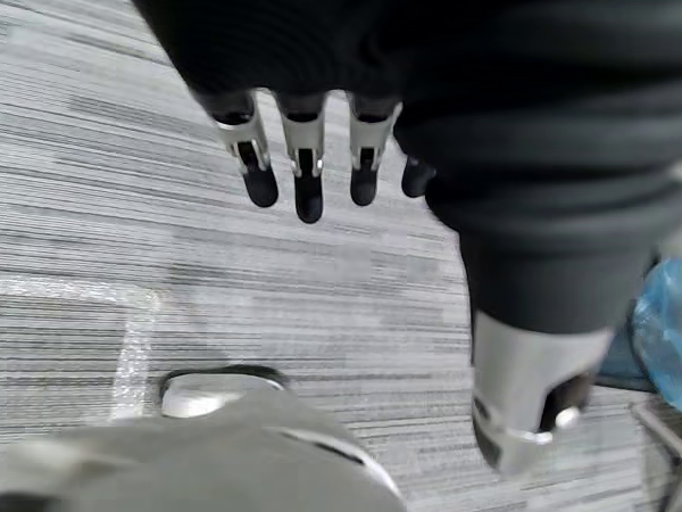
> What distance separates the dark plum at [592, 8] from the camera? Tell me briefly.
I can't spot any dark plum.
> What's the camera's distance to the grey striped carpet at [106, 217]? Tell me briefly.
Approximately 53.3 cm.
> How much distance separates the camera from the spot at pixel [83, 455]? Tell me briefly.
Around 14.3 cm.
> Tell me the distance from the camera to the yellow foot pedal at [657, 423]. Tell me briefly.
I don't see a yellow foot pedal.
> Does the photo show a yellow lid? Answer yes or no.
no
> The spot at pixel [113, 486] and the spot at pixel [680, 348]: distance? Tell me briefly.
roughly 69.3 cm
